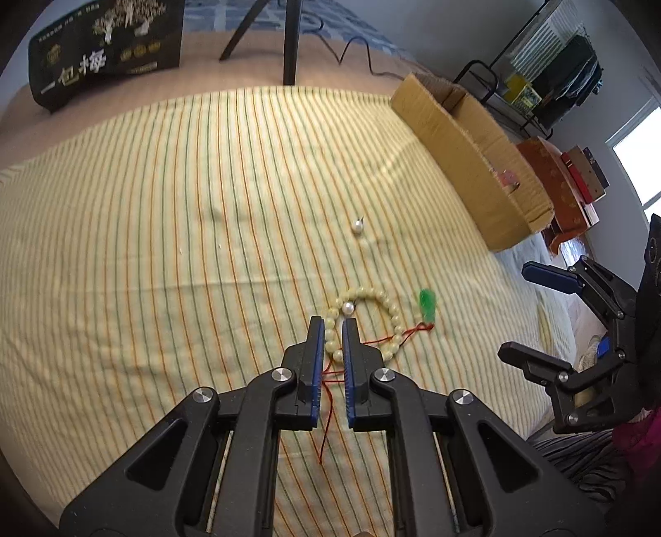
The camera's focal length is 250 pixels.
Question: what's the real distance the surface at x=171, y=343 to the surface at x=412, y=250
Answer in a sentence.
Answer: They're about 0.195 m apart.

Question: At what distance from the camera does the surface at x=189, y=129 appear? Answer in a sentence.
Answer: That's 0.184 m.

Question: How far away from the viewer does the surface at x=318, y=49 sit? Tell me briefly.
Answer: 0.342 m from the camera.

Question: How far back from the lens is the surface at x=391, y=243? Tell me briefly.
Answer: Roughly 0.207 m from the viewpoint.

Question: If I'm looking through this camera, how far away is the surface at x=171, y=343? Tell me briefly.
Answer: Somewhere near 0.124 m.

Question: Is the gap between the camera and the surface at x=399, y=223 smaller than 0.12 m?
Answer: no

